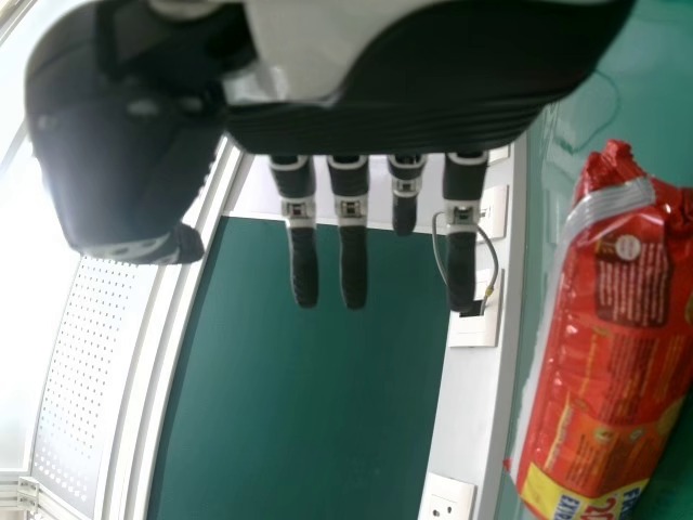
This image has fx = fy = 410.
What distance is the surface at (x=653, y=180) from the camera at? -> 111 mm
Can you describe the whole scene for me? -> A black and light-coloured robotic hand reaches down from the top of the view, with its fingers hanging over a dark green panel. A shiny red packet lies on a green surface to the right, beside a pale strip fitted with sockets. On the left there are white frames and a panel dotted with small holes, in bright light.
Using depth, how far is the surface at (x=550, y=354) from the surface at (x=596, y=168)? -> 66 mm
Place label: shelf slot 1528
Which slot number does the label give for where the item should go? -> Slot 1528
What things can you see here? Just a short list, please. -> Robotic hand, red packet, wall sockets, cable, green panel, perforated white panel
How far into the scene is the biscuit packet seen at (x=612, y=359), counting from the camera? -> 101 mm
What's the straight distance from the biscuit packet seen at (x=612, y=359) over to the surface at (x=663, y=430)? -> 38 mm
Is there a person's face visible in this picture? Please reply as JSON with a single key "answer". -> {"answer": "no"}
